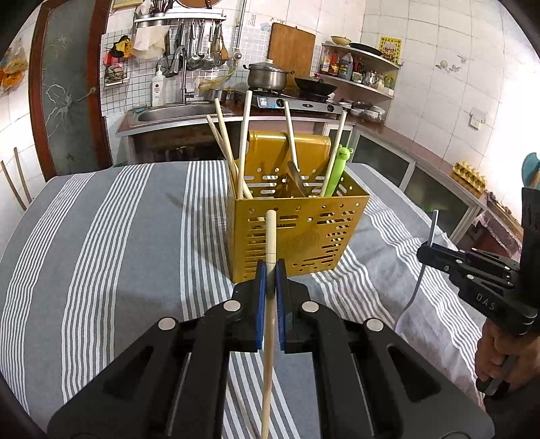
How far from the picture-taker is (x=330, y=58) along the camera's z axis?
144.8 cm

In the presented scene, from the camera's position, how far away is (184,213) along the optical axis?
1.105 ft

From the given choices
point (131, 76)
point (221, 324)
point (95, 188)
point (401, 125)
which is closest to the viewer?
point (221, 324)

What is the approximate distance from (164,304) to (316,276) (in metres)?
0.203

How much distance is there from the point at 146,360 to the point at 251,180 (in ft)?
0.740

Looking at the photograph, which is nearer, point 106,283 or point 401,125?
point 106,283

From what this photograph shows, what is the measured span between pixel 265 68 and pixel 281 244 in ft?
3.900

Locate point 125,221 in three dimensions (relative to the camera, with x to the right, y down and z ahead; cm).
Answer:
(-24.7, 1.1, 29.4)

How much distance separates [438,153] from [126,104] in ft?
7.962

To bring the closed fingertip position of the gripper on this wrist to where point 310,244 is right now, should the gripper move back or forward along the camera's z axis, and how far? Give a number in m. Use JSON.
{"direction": "forward", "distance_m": 0.110}

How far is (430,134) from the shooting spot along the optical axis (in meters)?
1.302

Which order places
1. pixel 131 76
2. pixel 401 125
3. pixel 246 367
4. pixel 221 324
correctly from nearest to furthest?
1. pixel 221 324
2. pixel 246 367
3. pixel 131 76
4. pixel 401 125

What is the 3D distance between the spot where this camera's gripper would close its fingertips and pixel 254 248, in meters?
0.093

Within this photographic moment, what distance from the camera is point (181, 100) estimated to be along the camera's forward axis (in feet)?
3.685

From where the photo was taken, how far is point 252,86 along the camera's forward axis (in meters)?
1.102

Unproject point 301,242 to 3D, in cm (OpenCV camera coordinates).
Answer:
(3.6, 3.1, 23.3)

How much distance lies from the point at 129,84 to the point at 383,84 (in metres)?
2.019

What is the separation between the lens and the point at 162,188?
1.241 ft

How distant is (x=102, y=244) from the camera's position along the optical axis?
24.7 centimetres

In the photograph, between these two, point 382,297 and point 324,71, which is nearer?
point 382,297

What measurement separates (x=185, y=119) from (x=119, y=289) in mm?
824

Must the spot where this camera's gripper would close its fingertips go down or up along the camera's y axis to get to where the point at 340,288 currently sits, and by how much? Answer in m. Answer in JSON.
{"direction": "down", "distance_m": 0.066}

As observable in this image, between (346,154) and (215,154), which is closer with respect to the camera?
(346,154)

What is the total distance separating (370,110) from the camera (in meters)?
1.552

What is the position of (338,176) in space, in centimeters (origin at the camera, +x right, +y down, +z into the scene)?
(9.1, -5.2, 26.2)

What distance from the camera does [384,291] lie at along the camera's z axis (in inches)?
10.39

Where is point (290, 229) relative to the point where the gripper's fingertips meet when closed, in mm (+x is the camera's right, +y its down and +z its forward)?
(22, -20, 85)
